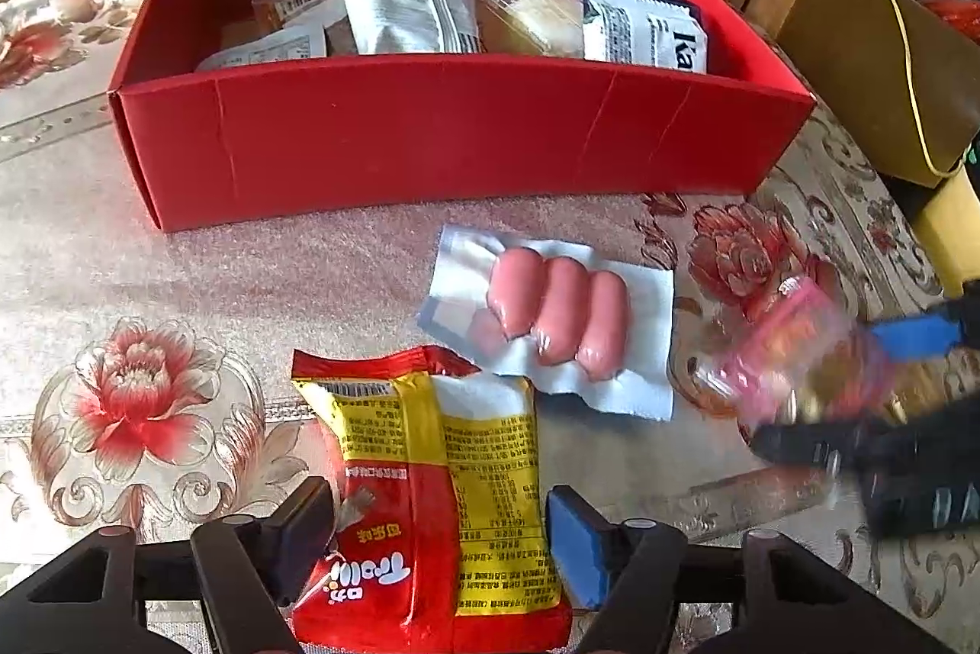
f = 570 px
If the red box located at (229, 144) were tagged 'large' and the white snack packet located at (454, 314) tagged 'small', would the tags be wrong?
no
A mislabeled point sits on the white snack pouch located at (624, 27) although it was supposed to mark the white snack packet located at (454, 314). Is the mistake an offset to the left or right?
right
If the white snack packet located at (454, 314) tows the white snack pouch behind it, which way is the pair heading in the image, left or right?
left
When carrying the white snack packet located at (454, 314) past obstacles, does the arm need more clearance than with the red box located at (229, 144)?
no
